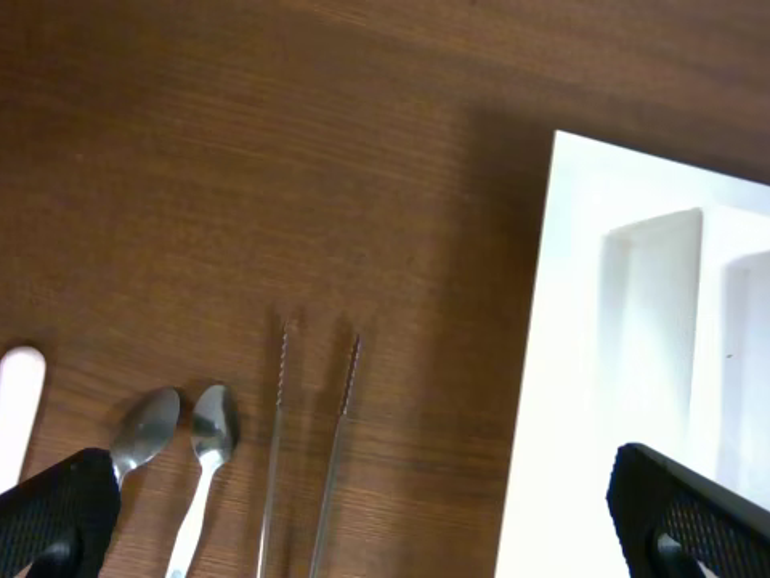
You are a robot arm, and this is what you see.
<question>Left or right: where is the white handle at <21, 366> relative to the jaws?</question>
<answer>Pretty sure it's left.</answer>
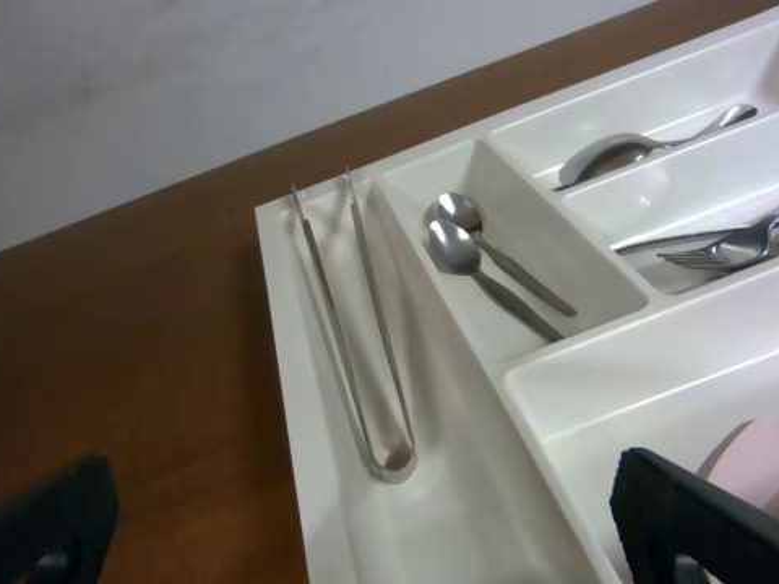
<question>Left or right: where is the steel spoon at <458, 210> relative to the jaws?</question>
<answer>Pretty sure it's right.</answer>
